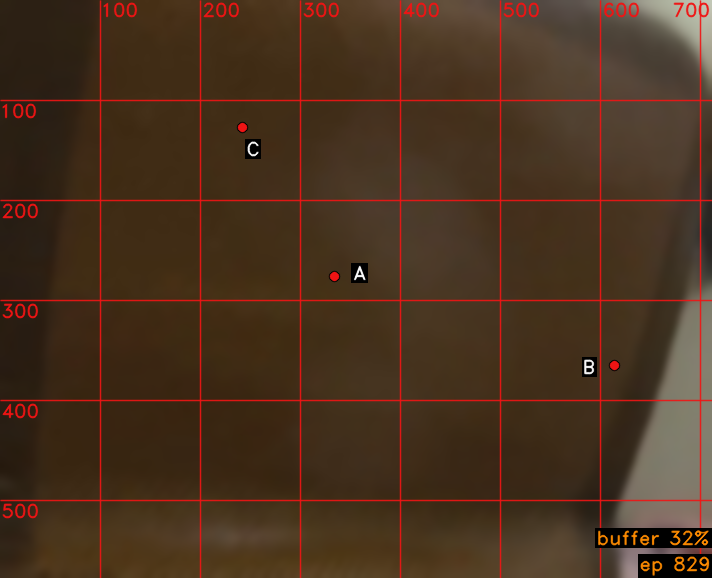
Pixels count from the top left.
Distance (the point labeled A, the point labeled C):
3.1 inches
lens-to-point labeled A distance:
13.6 inches
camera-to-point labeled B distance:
16.7 inches
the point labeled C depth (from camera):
12.4 inches
